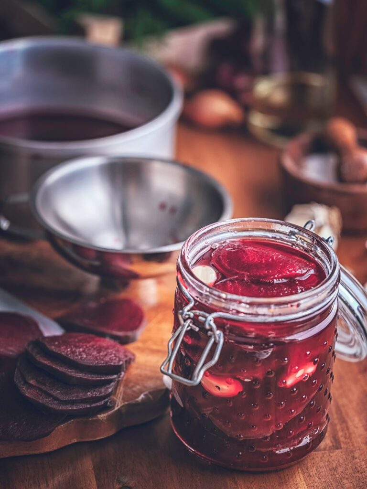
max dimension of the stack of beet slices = 73 mm
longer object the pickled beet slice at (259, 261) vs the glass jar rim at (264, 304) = the glass jar rim
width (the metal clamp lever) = 28 mm
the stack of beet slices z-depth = 612 mm
